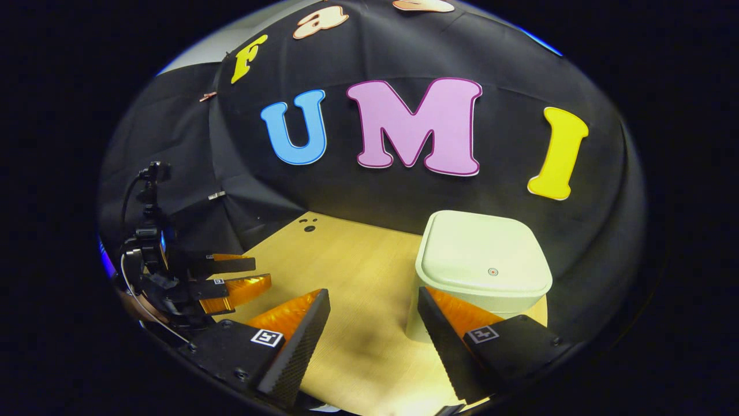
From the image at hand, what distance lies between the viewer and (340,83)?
39.5 centimetres

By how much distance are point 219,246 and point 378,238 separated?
2.666 feet

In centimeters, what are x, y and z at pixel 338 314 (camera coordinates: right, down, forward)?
(-8.3, 29.8, 42.2)

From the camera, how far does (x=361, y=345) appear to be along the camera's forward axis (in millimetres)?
328

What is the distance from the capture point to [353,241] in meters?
0.728

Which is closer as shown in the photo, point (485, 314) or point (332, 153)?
point (485, 314)

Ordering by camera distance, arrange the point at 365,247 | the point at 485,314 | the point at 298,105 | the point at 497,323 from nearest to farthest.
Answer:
the point at 497,323 < the point at 485,314 < the point at 298,105 < the point at 365,247

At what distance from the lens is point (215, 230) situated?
2.256ft

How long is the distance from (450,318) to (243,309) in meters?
0.607

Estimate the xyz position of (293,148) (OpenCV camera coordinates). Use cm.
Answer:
(-28.1, -28.0, 60.7)

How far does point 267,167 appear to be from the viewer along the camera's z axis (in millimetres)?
743

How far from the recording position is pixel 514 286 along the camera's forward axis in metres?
0.152

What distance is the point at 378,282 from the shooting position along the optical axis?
521 mm

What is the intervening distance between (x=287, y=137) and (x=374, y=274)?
620mm

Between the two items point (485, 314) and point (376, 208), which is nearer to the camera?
point (485, 314)

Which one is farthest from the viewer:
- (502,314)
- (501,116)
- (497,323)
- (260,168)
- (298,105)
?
(260,168)

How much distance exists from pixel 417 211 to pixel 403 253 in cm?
17.0

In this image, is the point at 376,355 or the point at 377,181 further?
the point at 377,181

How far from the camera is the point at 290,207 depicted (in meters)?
0.939

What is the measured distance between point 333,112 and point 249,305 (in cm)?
72.0

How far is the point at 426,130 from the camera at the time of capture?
1.328 ft

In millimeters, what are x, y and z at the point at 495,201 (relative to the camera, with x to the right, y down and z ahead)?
(355, -42, 440)

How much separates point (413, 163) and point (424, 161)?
0.107 feet
